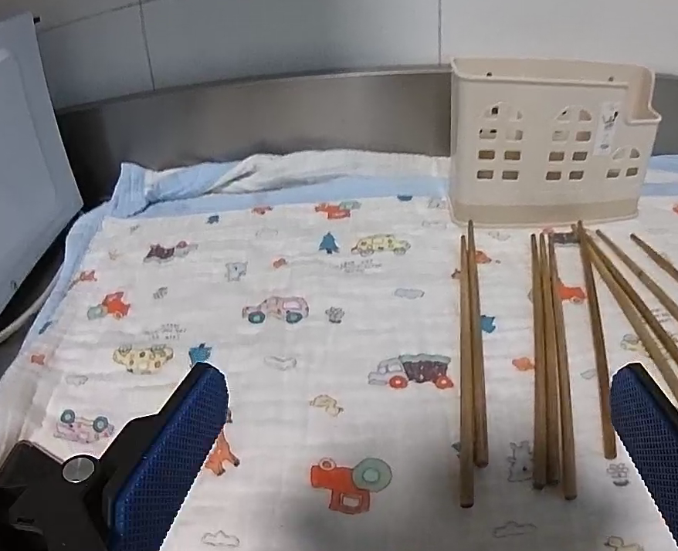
### Compute the depth of point (483,457) in camera coordinates. In m, please. Answer in a sentence.
Point (483,457) sits 0.247 metres from the camera.

### Is point (185,406) farther from the camera than point (105,148), or is it the other way around? Answer in a sentence.
Between point (185,406) and point (105,148), the more distant from the lens is point (105,148).

### Camera-to-point (676,35) range in m? Answer in a sentence.
The distance between the lens and point (676,35) is 0.402 metres.

